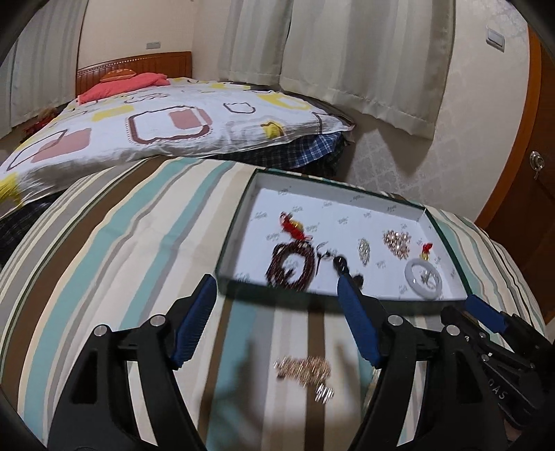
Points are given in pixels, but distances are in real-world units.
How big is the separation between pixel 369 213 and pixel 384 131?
679 mm

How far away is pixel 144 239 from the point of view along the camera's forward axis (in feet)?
0.745

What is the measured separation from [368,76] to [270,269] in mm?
911

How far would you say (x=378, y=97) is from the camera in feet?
2.363

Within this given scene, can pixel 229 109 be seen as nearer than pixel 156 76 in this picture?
Yes

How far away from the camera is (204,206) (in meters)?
0.295

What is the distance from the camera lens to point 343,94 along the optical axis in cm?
76.6

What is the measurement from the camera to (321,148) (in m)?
0.793

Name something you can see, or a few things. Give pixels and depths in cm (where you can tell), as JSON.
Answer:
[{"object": "patterned quilt", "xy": [166, 121], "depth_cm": 51.7}, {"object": "dark beaded bracelet", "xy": [289, 265]}, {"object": "small red charm", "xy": [426, 250], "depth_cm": 28.7}, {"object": "red ornament", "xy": [294, 226], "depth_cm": 27.8}, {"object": "white bangle", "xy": [424, 277]}, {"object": "gold chain", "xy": [303, 369]}]

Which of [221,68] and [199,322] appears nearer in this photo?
[199,322]

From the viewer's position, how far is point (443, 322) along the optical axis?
124 mm

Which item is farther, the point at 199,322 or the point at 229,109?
the point at 229,109

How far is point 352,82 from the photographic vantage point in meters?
0.726

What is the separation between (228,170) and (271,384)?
36.6 cm

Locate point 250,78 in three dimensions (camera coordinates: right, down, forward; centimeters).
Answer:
(-17.3, -90.0, 110.3)

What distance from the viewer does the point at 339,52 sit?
0.667 metres

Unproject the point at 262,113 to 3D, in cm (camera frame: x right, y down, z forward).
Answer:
(-5.6, -40.0, 70.8)
